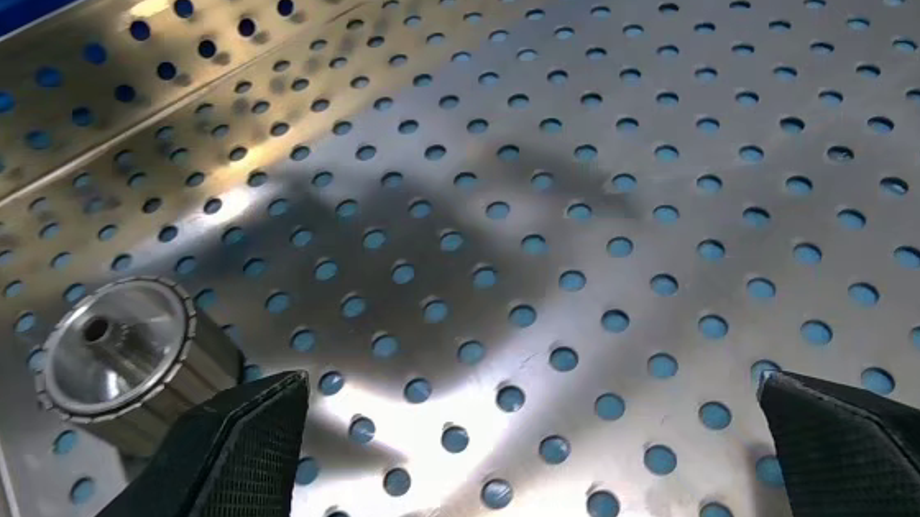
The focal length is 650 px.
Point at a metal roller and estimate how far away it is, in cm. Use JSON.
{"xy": [135, 356], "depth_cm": 13.2}
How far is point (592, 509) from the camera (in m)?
0.128
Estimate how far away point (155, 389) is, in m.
0.129
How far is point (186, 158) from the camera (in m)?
0.203
